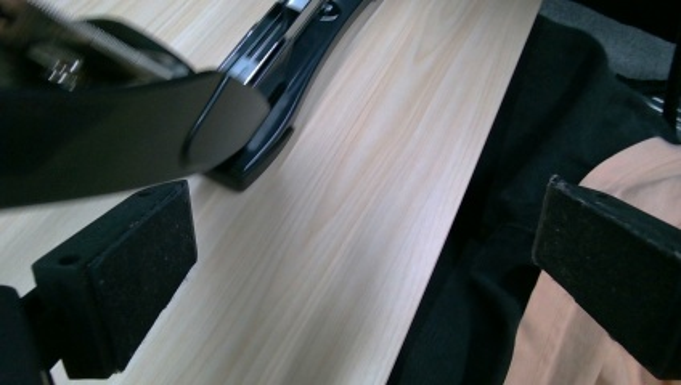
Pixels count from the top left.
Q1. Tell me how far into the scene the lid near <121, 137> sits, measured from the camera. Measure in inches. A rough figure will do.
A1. 4 in

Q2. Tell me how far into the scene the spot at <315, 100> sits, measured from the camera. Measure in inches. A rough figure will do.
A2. 9 in

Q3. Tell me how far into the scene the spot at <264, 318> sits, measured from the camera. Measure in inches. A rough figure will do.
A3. 7 in

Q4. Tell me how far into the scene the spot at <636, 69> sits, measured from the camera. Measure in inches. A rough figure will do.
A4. 46 in

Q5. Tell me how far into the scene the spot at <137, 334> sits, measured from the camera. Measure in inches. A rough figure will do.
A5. 3 in

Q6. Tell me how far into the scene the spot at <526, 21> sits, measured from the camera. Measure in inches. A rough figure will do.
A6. 11 in

